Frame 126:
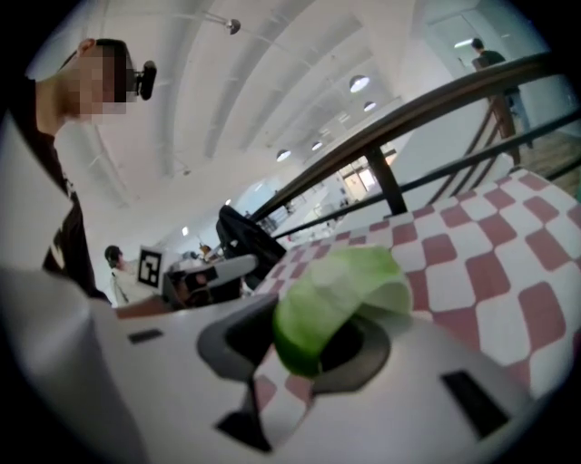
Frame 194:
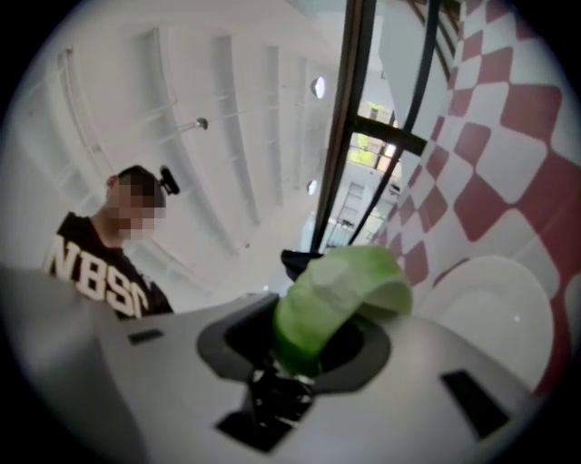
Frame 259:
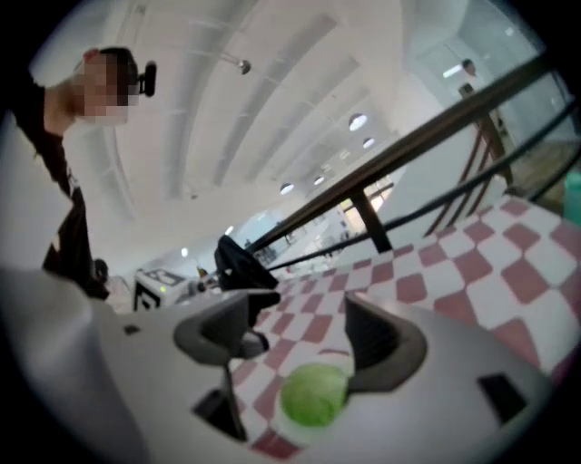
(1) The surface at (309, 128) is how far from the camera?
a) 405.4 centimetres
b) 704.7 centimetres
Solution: a
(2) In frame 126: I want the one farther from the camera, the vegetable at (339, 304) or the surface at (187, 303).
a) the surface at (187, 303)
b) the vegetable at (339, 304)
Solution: a
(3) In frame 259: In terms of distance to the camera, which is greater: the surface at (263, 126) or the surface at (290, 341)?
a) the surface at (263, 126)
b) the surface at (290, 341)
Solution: a
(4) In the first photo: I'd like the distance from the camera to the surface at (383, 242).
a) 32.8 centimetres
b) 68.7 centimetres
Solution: a
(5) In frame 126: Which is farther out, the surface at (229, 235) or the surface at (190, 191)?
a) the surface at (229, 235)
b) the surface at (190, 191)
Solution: b
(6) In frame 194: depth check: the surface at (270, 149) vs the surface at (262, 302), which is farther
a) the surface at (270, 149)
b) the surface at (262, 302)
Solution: a
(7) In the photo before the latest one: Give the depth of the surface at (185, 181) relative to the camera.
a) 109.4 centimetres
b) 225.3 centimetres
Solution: b
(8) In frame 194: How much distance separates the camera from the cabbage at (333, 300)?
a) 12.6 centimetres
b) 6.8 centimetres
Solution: b
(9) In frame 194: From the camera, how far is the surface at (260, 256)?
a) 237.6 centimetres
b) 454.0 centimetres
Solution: b
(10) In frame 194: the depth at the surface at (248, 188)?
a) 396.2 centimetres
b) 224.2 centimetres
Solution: a
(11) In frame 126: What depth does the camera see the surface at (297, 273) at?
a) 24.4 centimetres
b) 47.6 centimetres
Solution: b
